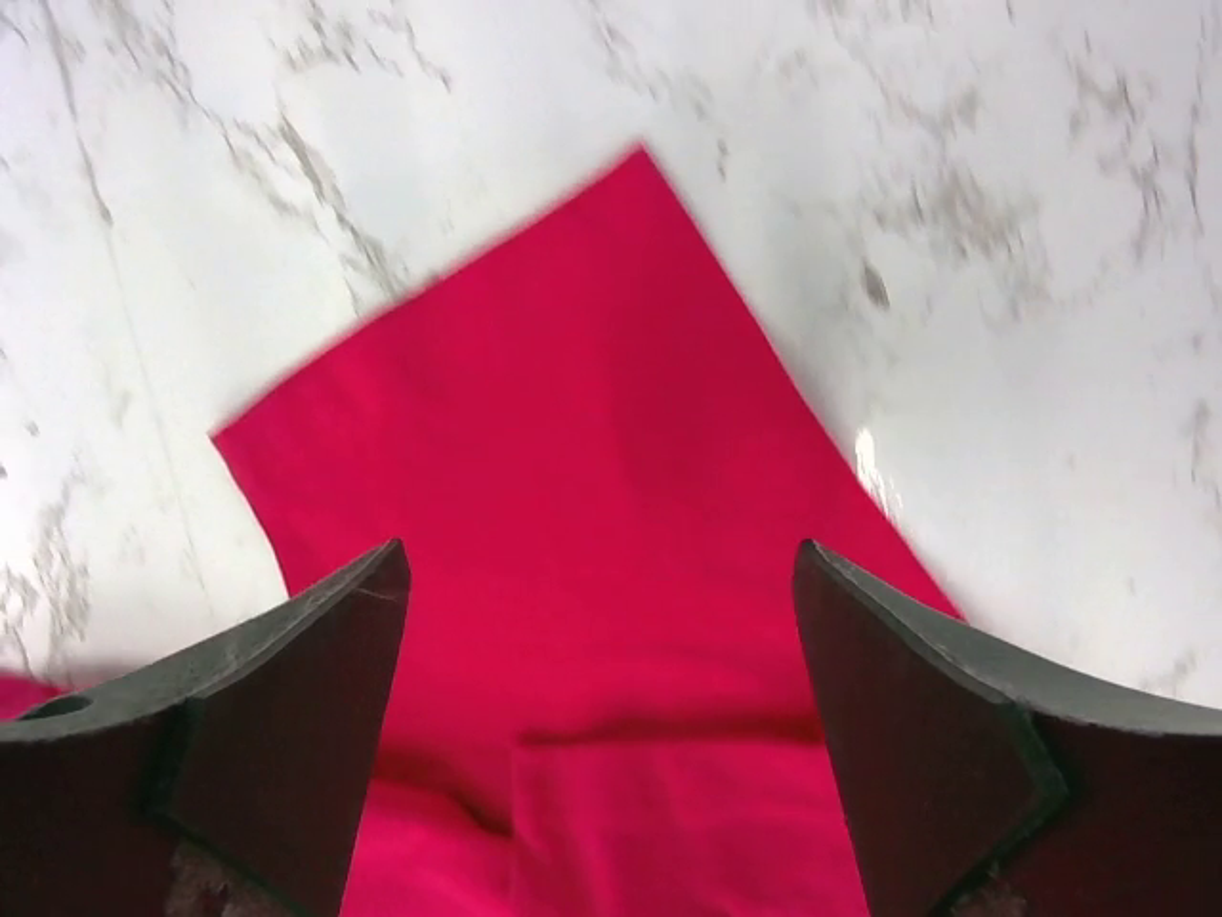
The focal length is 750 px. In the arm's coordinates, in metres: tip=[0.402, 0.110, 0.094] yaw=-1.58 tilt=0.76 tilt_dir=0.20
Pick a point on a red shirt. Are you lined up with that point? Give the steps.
Red shirt: at (573, 478)
Where the gripper would land if lowered vertically: (652, 498)
Gap right in the picture ~ -0.025 m
Gap up in the picture ~ 0.006 m
Picture right, in the arm's axes = (cos(yaw), sin(yaw)) = (cos(-1.58), sin(-1.58)) = (-0.009, -1.000)
Picture up, in the arm's axes = (-sin(yaw), cos(yaw)) = (1.000, -0.009)
Move = gap right * picture right + gap up * picture up = -0.025 * (-0.009, -1.000) + 0.006 * (1.000, -0.009) = (0.006, 0.025) m
Target = tip + move = (0.402, 0.110) + (0.006, 0.025) = (0.408, 0.135) m
Length of the move = sqrt(0.006**2 + 0.025**2) = 0.026 m
Lined up (within 0.02 m)? 0.026 >= 0.02, so no
